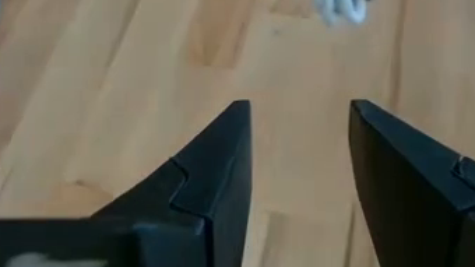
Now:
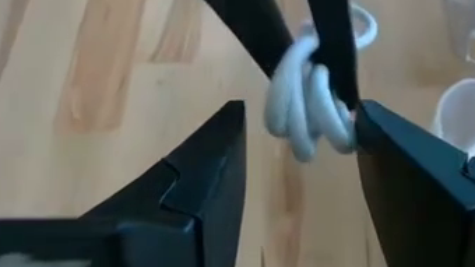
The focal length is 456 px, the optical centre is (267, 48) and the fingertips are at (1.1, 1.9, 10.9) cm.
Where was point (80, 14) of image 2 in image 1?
out of view
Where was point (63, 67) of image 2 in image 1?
[191, 6]
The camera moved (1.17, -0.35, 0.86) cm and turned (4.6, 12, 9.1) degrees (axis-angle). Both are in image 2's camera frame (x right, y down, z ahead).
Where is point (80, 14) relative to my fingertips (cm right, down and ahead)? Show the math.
Match in image 1: out of view, so can't triangulate
Estimated depth ≈ 32.8 cm
Right of the camera ≈ -13.6 cm
Down from the camera ≈ -2.4 cm
Offset = (right, down, depth) - fingertips = (-13.6, -2.4, 32.8) - (1.1, 1.9, 10.9) = (-14.7, -4.3, 21.9) cm
Between the fingers? no
